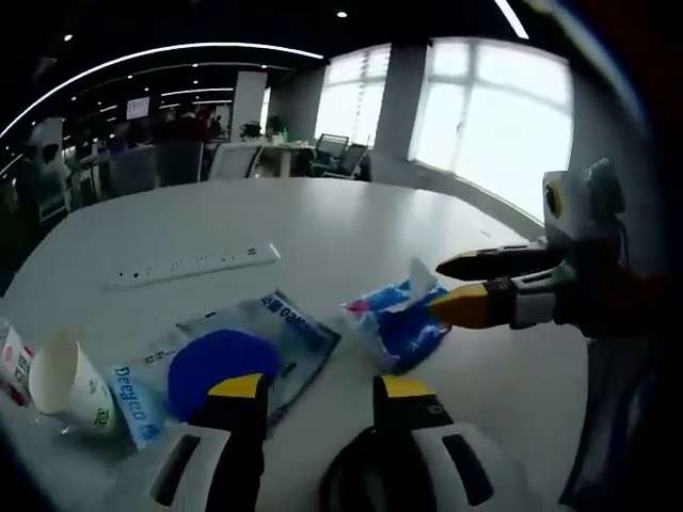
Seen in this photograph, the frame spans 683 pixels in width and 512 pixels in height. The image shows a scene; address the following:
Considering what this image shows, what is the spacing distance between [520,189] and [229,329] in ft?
6.591

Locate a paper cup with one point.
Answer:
(66,385)

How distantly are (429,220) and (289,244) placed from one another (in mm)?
388

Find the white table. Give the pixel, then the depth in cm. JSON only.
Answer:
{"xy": [319, 219], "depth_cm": 45.8}

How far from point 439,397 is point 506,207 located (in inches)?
73.74

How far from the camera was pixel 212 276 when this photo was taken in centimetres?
27.9

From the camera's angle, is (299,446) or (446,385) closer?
(299,446)

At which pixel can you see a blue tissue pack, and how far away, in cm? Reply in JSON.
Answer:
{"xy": [397, 321], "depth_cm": 22.9}

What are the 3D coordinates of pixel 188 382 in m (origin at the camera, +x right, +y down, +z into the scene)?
(-0.124, 0.098, 0.143)

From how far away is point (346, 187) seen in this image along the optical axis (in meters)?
0.687

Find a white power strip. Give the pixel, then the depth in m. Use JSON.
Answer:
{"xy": [193, 267], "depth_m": 0.288}

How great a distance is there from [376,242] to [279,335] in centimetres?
25.7

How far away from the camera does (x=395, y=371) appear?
201mm

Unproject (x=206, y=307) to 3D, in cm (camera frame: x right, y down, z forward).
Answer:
(-15.2, 4.8, 23.4)

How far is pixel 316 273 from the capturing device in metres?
0.313

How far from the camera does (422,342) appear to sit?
8.62 inches

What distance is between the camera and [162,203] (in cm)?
48.1

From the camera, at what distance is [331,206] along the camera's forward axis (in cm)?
52.8

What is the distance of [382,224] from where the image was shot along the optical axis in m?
0.478

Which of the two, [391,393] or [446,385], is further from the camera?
[446,385]

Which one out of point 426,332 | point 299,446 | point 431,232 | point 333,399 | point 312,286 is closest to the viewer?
point 299,446
